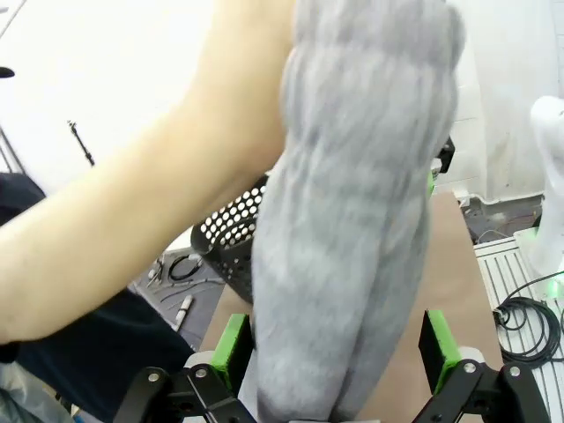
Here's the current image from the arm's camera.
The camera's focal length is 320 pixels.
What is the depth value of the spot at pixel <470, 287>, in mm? Roughly 519 mm.
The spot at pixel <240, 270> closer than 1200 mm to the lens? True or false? True
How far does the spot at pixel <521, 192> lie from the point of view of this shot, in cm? Looks like 165.2 cm.
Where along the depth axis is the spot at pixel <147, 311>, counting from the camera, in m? I'd say 0.644 m.
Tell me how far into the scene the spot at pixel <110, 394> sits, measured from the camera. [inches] The camera is 18.2 in from the spot at pixel <110, 394>.
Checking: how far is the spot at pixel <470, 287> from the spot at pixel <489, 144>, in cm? Approximately 143.2 cm.
